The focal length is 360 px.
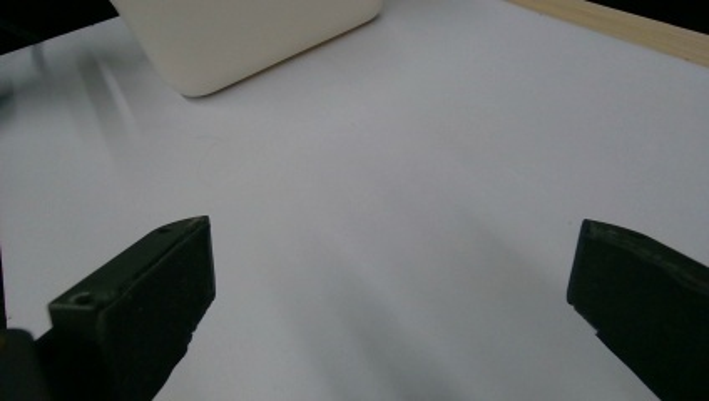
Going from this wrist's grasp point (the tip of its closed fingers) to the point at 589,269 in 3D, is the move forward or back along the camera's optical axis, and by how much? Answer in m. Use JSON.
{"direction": "back", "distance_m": 0.032}

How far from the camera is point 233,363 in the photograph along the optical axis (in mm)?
185

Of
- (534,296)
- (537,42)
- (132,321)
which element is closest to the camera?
(132,321)

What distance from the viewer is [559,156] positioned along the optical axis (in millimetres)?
241

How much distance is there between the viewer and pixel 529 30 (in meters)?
0.35

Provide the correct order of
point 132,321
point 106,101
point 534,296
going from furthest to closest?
point 106,101 > point 534,296 > point 132,321

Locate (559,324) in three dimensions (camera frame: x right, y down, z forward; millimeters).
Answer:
(99, 60, 174)

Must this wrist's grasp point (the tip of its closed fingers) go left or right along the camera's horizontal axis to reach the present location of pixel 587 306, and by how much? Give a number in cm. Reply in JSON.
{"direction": "right", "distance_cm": 4.4}

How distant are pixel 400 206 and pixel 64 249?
9.07 inches

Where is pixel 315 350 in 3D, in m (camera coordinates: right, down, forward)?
(-0.020, 0.076, 0.183)

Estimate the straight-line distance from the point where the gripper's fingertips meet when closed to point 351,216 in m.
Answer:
0.12

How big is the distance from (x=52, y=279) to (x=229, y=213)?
11.8cm

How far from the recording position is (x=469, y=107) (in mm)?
286

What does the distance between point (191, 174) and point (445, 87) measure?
21.8cm

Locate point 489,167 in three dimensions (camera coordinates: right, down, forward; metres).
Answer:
(0.091, -0.022, 0.243)

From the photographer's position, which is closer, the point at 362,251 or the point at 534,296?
the point at 534,296

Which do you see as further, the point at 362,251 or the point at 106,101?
the point at 106,101

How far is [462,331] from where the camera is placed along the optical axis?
0.586ft

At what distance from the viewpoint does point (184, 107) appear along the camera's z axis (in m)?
0.34

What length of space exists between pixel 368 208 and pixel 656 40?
0.32 metres

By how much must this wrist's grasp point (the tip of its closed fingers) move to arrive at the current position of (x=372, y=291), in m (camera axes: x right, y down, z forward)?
(0.001, 0.043, 0.086)

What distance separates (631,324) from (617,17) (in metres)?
0.43

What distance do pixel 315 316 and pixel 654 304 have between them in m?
0.15

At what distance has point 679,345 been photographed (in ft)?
0.21

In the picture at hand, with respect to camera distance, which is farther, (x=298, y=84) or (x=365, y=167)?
(x=298, y=84)

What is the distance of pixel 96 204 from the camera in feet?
0.89

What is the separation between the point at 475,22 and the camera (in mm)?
373
